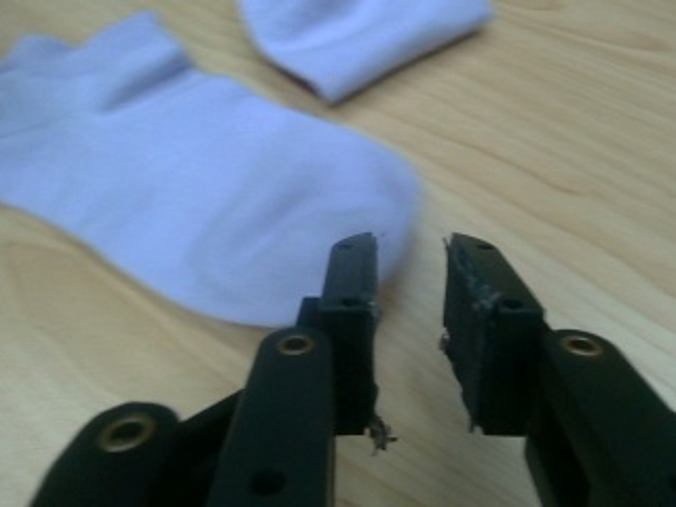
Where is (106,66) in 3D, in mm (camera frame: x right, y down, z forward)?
(-89, -72, 182)

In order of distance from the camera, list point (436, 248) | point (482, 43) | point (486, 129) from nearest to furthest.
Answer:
point (436, 248)
point (486, 129)
point (482, 43)

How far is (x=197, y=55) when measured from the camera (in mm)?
197

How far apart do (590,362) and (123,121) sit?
176 millimetres

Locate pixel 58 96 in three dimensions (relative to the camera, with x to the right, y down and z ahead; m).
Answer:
(-0.108, -0.061, 0.184)

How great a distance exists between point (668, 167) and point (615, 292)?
0.060 metres

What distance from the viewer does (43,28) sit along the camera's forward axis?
208 millimetres

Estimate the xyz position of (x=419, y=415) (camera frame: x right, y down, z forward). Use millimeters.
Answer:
(23, 45, 128)

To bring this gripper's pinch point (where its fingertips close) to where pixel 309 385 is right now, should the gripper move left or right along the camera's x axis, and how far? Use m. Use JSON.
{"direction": "left", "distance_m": 0.019}

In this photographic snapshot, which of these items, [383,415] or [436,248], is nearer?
[383,415]

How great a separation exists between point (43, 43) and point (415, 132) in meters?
0.158

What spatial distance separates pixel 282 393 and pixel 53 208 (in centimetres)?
14.0

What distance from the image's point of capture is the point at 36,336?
144 mm

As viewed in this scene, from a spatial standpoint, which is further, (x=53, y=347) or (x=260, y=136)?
(x=260, y=136)

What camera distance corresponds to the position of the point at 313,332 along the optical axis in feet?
0.243

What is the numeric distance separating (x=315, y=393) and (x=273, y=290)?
0.082m

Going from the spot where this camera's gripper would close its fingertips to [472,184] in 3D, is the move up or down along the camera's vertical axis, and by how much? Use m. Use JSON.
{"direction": "up", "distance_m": 0.031}

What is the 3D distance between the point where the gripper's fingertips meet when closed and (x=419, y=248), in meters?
0.043

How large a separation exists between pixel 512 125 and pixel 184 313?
0.449 ft

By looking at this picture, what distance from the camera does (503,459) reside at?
12.2 cm

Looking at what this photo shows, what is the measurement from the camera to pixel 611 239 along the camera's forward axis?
150 mm

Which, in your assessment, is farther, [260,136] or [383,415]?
[260,136]

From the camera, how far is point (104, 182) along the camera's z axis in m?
0.165

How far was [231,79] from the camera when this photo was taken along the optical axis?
0.183m

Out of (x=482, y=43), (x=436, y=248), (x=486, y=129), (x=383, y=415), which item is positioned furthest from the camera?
(x=482, y=43)

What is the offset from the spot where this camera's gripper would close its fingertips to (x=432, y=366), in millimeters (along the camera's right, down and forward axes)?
(12, 27, 23)

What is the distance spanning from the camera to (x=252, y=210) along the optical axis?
0.511 feet
